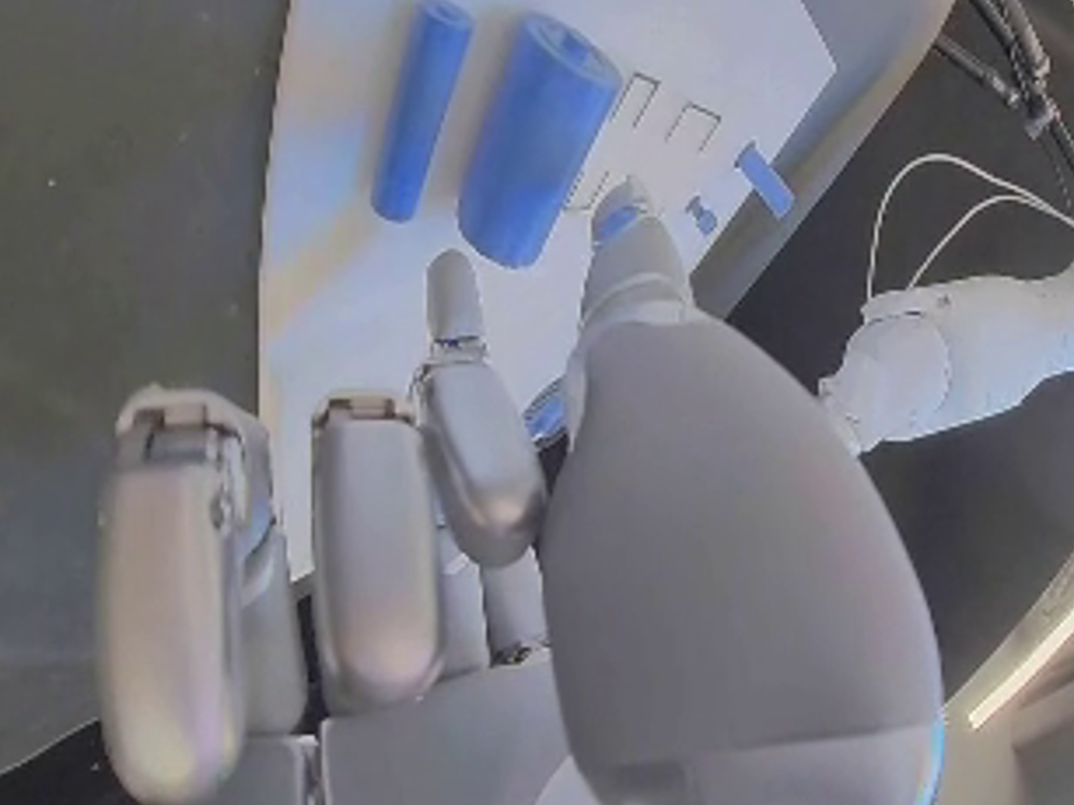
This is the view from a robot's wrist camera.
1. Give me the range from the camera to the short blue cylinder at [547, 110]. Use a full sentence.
From the viewpoint of this photo, the short blue cylinder at [547, 110] is 12.2cm away.
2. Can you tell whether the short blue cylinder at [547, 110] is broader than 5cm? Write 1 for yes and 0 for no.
0
